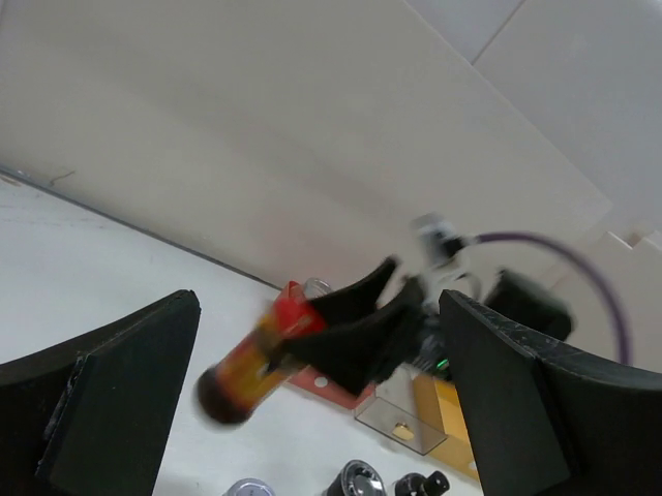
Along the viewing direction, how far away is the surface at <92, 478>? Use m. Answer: Its depth is about 0.085 meters.
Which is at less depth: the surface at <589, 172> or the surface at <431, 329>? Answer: The surface at <431, 329>, by the look of it.
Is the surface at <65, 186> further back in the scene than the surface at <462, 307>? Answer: yes
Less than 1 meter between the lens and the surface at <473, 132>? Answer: yes
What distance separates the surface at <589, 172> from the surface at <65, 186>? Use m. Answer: That's roughly 1.020 meters.
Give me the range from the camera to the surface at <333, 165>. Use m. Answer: That's 0.743 meters.
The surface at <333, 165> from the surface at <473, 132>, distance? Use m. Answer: approx 0.271 meters
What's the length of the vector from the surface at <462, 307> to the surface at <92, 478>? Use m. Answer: Looks like 0.105 meters.
